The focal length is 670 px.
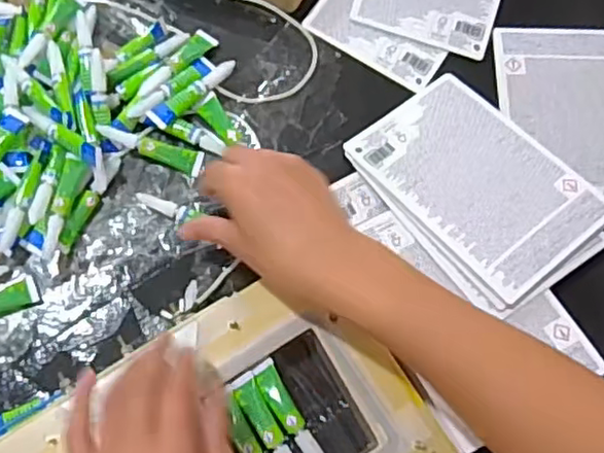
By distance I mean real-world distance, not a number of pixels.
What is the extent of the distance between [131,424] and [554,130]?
0.39 m

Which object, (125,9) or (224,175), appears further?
(125,9)

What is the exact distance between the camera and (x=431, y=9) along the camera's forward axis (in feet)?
1.84

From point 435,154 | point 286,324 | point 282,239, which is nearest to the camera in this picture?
point 282,239

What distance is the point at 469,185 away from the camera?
499 millimetres

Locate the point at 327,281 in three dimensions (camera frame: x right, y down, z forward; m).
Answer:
(0.015, 0.032, 0.389)

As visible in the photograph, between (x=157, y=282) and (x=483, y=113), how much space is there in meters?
0.28

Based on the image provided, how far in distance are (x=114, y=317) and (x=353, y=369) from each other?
0.577 ft

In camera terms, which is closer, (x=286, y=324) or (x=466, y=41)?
(x=286, y=324)

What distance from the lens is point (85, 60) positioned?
0.50m

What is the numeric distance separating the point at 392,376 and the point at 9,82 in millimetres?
352

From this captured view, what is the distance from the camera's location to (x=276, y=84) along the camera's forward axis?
0.53 metres

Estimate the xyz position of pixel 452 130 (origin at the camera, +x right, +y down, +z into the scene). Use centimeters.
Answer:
(11.6, -7.5, 52.3)

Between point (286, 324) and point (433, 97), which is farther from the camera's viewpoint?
point (433, 97)

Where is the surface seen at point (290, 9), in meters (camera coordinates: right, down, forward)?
(-0.010, -0.179, 0.552)

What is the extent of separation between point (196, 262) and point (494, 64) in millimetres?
292

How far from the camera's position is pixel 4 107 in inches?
19.11

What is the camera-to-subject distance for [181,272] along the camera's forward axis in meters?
0.49

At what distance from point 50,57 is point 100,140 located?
0.08 metres

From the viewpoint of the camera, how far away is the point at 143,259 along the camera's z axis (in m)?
0.49

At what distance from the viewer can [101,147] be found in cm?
49.8

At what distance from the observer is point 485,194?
19.50 inches

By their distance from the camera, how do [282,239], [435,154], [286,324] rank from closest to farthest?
[282,239]
[286,324]
[435,154]
